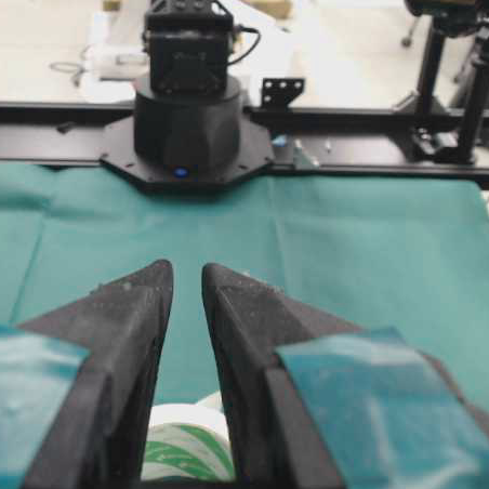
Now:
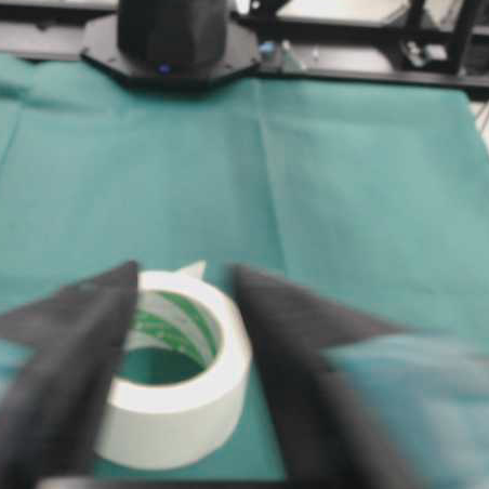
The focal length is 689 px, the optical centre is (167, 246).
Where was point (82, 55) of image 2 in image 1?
[101, 160]
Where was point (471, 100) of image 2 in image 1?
[482, 189]
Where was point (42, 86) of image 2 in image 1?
[64, 194]
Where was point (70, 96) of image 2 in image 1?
[91, 204]
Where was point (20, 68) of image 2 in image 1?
[42, 177]
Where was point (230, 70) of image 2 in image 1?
[245, 171]
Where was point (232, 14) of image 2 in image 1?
[244, 110]
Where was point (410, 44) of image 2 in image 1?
[421, 130]
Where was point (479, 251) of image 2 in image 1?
out of view
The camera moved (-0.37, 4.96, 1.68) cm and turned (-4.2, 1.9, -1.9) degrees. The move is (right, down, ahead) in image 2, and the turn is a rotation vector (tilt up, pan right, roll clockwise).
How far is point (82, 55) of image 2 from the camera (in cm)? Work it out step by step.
Same point in image 1: (101, 160)
Lens distortion: small
Without the rotation = (101, 160) rotated by (4.2, -1.9, 1.9) degrees = (81, 105)
Disparity in y = 105 - 55 = 50 px
Pixels from centre = 105 - 246 = -141 px
Depth = (focal length · move down - pixels from centre · move ahead) / disparity = (689 · 4.96 - (-141) · 1.68) / 50 = (3417.44 - (-236.88)) / 50 = 3654.32 / 50 = 73.1 cm
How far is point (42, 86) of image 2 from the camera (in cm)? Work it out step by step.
Same point in image 1: (64, 194)
Lens distortion: small
Without the rotation = (64, 194) rotated by (4.2, -1.9, 1.9) degrees = (42, 139)
Disparity in y = 139 - 86 = 53 px
Pixels from centre = 139 - 246 = -107 px
Depth = (focal length · move down - pixels from centre · move ahead) / disparity = (689 · 4.96 - (-107) · 1.68) / 53 = (3417.44 - (-179.76)) / 53 = 3597.2 / 53 = 67.9 cm
